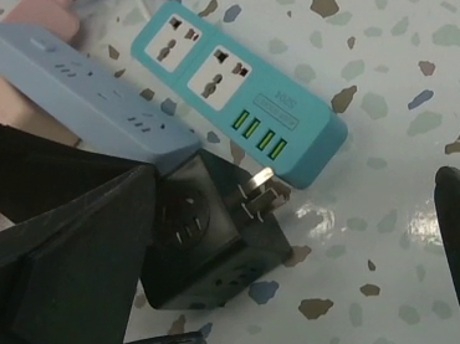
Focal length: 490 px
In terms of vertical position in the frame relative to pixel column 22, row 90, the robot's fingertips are further down.
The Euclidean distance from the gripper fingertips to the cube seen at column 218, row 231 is 3.8 inches.
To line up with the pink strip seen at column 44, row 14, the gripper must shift left.
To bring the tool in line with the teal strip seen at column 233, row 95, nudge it left.
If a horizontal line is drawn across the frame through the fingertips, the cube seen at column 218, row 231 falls below it.
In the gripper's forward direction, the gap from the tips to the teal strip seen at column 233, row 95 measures 4.6 inches.
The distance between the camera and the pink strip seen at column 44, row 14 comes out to 14.9 inches.
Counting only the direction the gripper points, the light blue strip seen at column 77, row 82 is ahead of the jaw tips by 5.2 inches.
